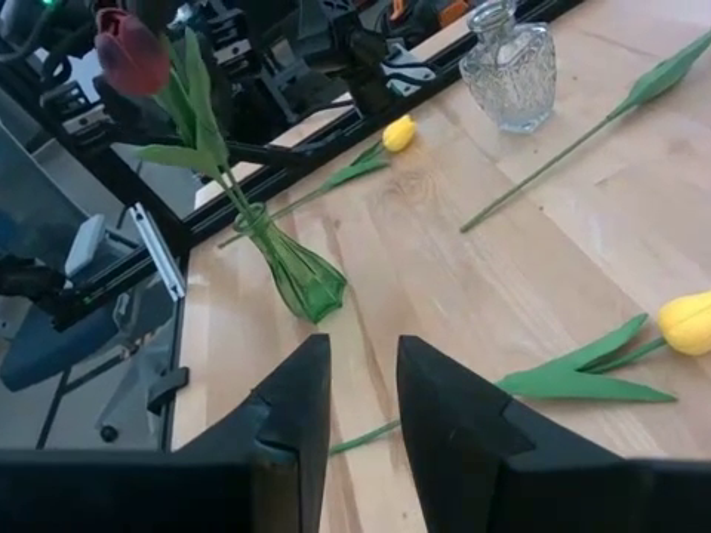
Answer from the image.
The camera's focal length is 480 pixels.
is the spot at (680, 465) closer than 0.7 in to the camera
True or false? False
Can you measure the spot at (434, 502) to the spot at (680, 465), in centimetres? 5.3 cm
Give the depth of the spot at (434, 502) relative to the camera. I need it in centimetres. 8.2 cm
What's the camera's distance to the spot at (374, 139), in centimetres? 67.7 cm
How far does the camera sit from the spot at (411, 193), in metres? 0.552 m
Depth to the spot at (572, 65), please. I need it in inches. 22.1 in
